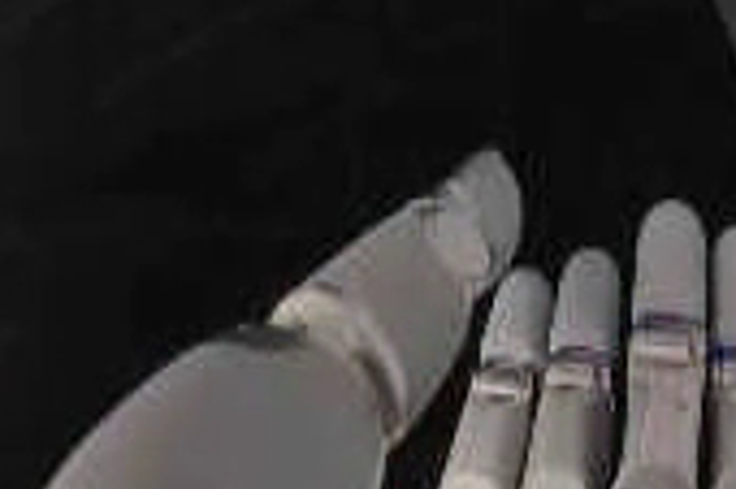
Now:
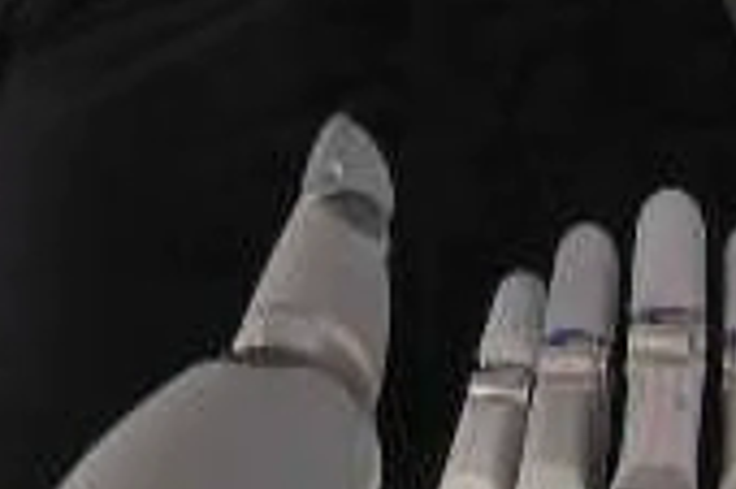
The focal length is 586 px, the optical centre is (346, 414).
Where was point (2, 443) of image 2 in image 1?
out of view
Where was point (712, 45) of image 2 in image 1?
out of view
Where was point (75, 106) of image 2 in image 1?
out of view
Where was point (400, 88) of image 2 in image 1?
out of view
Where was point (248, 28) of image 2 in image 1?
out of view
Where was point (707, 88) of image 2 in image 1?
out of view
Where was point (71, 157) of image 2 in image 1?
out of view
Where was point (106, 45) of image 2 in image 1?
out of view
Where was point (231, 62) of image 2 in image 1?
out of view
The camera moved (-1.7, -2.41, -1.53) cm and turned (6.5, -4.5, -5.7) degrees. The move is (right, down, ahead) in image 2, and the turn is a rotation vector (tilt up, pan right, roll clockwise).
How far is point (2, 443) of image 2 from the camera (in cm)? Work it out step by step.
In image 1: out of view, so can't triangulate
Estimated depth ≈ 104.7 cm
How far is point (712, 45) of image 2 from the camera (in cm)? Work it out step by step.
In image 1: out of view, so can't triangulate
Estimated depth ≈ 68.8 cm
